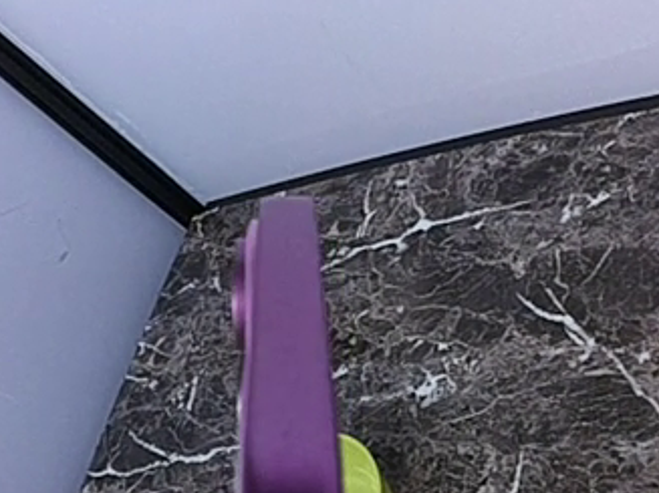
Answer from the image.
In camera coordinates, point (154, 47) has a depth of 0.678 m.
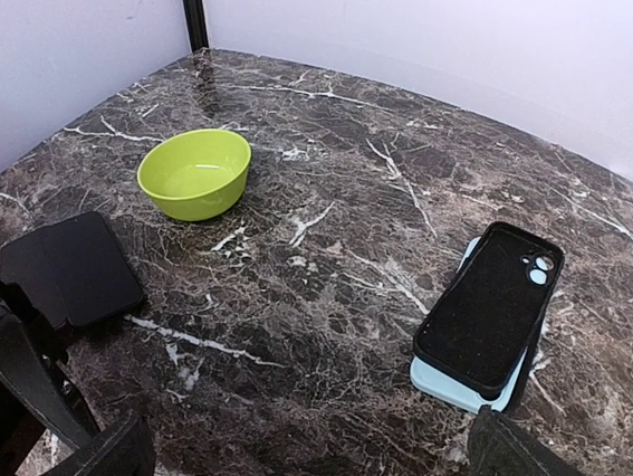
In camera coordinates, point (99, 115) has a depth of 0.538 m.
